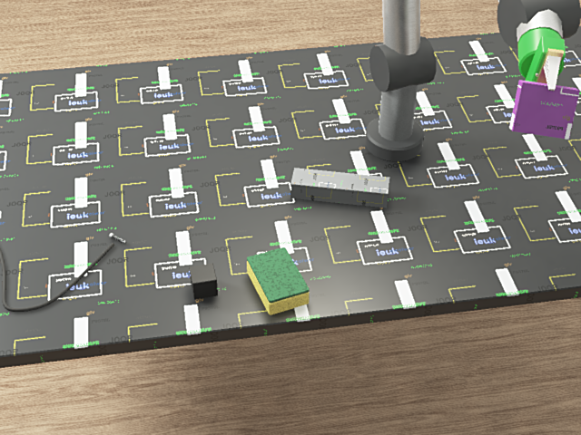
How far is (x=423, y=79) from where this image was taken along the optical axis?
170.9 cm

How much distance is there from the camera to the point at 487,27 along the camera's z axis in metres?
3.370

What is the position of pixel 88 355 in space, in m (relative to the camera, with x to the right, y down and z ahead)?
(-0.323, 0.221, 1.480)

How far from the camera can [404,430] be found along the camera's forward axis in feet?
6.848

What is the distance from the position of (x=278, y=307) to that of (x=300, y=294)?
43 mm

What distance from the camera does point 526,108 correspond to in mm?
1295

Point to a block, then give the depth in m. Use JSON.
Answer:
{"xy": [203, 281], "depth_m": 1.515}

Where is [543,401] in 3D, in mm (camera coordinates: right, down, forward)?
(588, 427, 2151)

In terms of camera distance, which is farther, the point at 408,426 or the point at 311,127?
the point at 408,426

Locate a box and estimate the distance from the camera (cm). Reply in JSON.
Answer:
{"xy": [339, 188], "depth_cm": 169.6}

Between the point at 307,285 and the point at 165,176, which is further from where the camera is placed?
the point at 165,176

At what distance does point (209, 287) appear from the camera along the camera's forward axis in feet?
5.009

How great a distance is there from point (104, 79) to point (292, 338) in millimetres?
775

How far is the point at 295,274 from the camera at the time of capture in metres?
1.535

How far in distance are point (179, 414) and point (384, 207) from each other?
75.4 cm

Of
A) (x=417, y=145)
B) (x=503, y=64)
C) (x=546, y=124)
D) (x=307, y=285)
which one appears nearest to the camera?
(x=546, y=124)

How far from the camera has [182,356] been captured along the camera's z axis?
223.8 cm

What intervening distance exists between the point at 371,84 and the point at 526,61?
0.671 m

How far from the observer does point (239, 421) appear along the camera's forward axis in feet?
6.893
